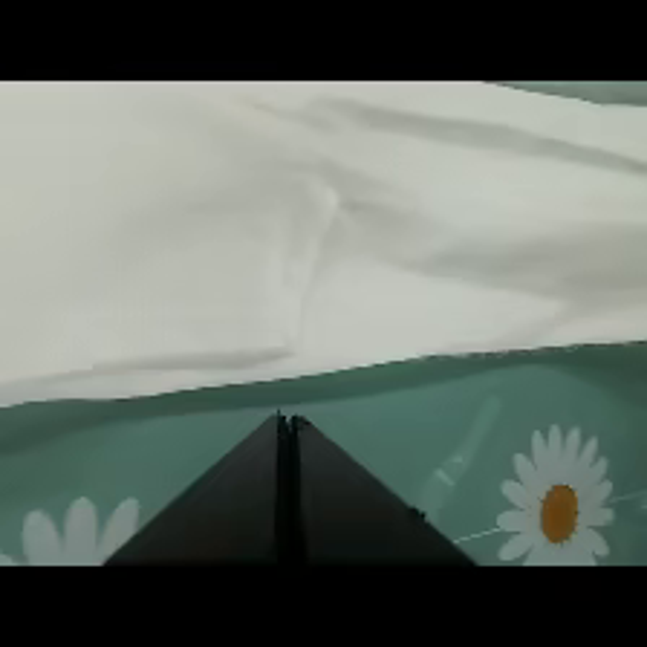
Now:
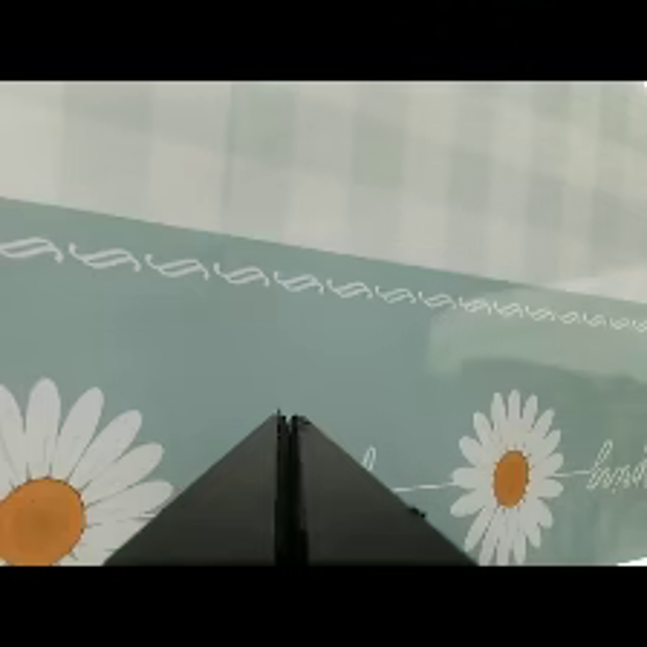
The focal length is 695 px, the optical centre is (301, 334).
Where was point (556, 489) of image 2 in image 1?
[608, 517]
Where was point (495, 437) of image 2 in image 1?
[538, 475]
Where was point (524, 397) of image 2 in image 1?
[565, 430]
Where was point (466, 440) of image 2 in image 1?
[509, 484]
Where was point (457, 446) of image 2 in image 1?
[499, 490]
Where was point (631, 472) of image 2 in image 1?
out of view
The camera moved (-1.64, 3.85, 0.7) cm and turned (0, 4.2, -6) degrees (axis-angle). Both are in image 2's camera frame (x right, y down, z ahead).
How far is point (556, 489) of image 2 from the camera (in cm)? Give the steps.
Match in image 1: (608, 517)
Lens distortion: small
With the camera's turn undone = (608, 517) rotated by (0, -4.2, 6) degrees = (529, 540)
Shift in y = 540 - 489 = 51 px
Pixels from centre = 540 - 334 = 206 px
Depth = (focal length × move down - pixels from centre × move ahead) / shift = (695 × 3.85 - 206 × 0.7) / 51 = (2675.75 - 144.2) / 51 = 2531.55 / 51 = 49.6 cm
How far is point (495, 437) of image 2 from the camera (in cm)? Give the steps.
Match in image 1: (538, 475)
Lens distortion: small
With the camera's turn undone = (538, 475) rotated by (0, -4.2, 6) degrees = (467, 493)
Shift in y = 493 - 437 = 56 px
Pixels from centre = 493 - 334 = 159 px
Depth = (focal length × move down - pixels from centre × move ahead) / shift = (695 × 3.85 - 159 × 0.7) / 56 = (2675.75 - 111.3) / 56 = 2564.45 / 56 = 45.8 cm
